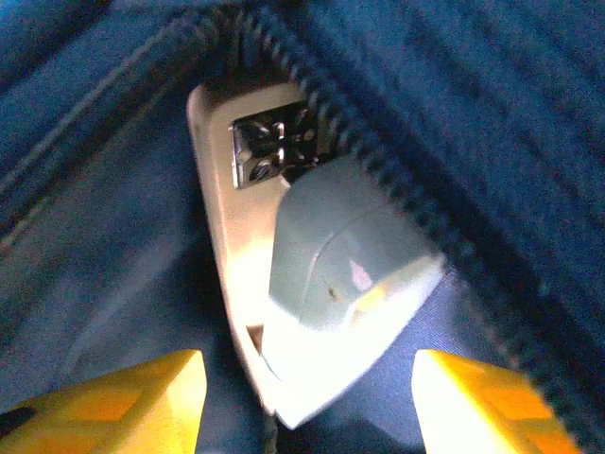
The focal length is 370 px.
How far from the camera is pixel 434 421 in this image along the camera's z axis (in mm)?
79

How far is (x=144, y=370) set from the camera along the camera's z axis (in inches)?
3.08

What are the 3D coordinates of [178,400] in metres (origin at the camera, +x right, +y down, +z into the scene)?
(-0.025, 0.034, 0.074)

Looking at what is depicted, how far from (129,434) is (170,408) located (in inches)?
0.57

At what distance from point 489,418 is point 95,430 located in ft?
0.208

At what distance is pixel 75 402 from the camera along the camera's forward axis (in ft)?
0.217

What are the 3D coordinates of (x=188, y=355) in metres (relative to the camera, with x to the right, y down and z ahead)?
(-0.027, 0.029, 0.086)

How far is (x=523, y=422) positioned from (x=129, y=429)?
6.3cm

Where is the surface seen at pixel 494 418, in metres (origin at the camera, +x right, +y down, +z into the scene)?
(0.031, 0.030, 0.059)

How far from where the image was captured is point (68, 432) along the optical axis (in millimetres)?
58

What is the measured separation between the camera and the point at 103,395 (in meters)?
0.070

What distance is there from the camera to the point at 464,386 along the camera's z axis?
0.227ft

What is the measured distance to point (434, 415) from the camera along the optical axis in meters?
0.079

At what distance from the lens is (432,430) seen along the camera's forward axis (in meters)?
0.081

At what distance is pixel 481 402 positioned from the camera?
0.065 m
